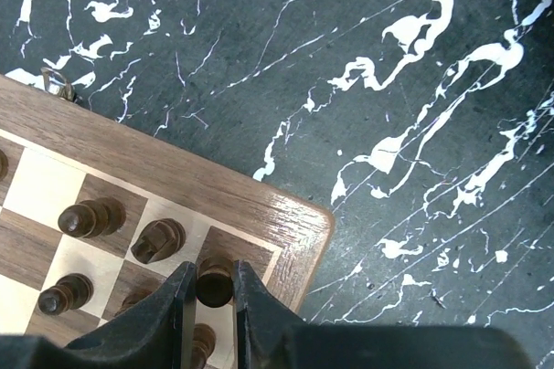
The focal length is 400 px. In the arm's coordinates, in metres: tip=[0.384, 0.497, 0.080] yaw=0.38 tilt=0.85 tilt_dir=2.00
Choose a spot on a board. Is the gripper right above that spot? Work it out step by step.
Board: at (121, 151)
Where the gripper would land: (213, 270)
Gap right in the picture ≈ -0.044 m
Gap up in the picture ≈ 0.050 m
Picture right, in the arm's axes = (cos(yaw), sin(yaw)) = (cos(0.38), sin(0.38)) = (0.929, 0.371)
Picture up, in the arm's axes = (-sin(yaw), cos(yaw)) = (-0.371, 0.929)
Move = gap right · picture right + gap up · picture up = -0.044 · (0.929, 0.371) + 0.050 · (-0.371, 0.929) = (-0.059, 0.030) m
Goal = tip + move = (0.384, 0.497) + (-0.059, 0.030) = (0.325, 0.527) m
Length of the move = √((-0.059)² + 0.030²) = 0.066 m
Lined up (within 0.02 m)? 0.066 ≥ 0.02, so no
